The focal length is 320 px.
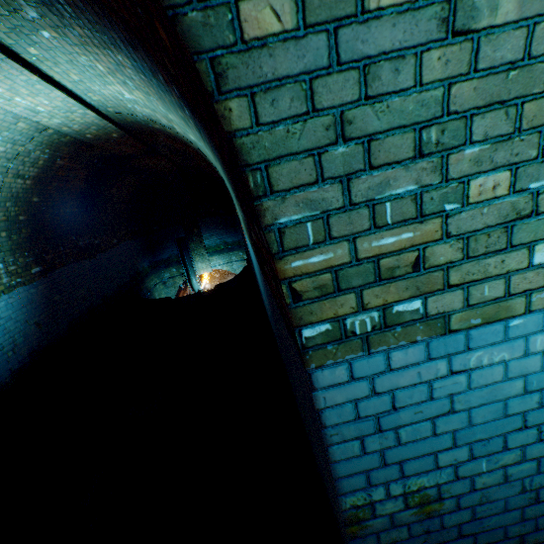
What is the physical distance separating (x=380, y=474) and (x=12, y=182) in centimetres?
727

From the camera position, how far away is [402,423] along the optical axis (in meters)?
1.29

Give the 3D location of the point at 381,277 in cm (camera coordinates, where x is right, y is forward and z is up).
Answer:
(37, 111, -2)

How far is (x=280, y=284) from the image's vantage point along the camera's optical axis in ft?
3.59

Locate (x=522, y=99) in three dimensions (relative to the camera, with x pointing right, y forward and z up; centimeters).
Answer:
(73, 99, 50)

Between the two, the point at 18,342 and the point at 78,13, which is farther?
the point at 18,342

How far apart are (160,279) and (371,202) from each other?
15698 mm

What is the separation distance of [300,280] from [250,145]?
0.44 meters

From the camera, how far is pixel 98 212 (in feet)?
33.1

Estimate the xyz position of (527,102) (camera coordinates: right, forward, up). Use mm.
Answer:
(750, 997, 496)

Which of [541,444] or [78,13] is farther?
[78,13]

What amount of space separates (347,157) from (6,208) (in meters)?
7.14

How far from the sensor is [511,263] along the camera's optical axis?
117cm

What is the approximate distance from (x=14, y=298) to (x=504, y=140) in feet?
24.3

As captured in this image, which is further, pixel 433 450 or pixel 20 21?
pixel 20 21

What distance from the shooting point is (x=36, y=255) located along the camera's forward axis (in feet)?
21.9

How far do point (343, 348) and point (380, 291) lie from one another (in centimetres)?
25

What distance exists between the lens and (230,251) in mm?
16037

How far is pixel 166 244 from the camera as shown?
1558 centimetres

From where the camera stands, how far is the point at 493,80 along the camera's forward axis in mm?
957

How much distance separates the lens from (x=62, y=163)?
688cm

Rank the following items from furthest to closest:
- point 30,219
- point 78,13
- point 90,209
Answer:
point 90,209 > point 30,219 > point 78,13

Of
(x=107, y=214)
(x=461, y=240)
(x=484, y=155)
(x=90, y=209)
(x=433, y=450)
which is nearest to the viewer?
(x=484, y=155)
